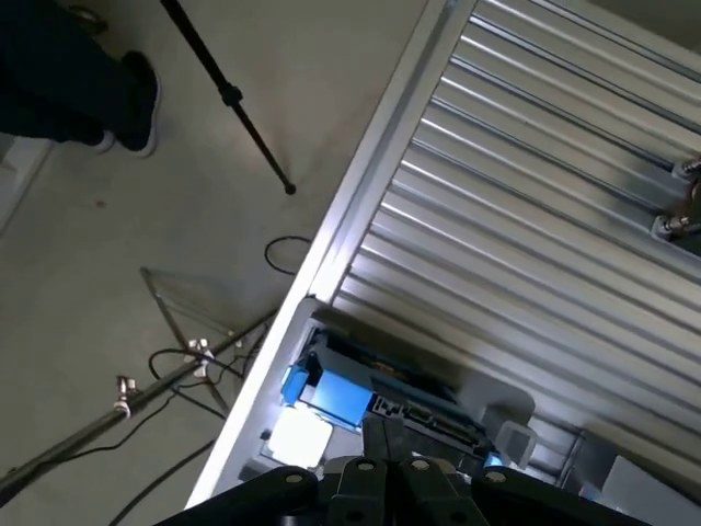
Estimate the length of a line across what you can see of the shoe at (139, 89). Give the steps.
Physical span ≈ 28.1 cm
Endpoints: (135, 154), (142, 54)
Span in the image = sqrt((142 - 135)^2 + (154 - 54)^2) = 100 px
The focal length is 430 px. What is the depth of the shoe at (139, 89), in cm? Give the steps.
Distance = focal length * physical span / span in the image = 430 * 28.1 / 100 = 120.8 cm
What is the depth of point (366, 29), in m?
1.210
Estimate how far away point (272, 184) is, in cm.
120.4
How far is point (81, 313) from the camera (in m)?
1.204
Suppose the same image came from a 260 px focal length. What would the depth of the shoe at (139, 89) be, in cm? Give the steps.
Distance = focal length * physical span / span in the image = 260 * 28.1 / 100 = 73.1 cm
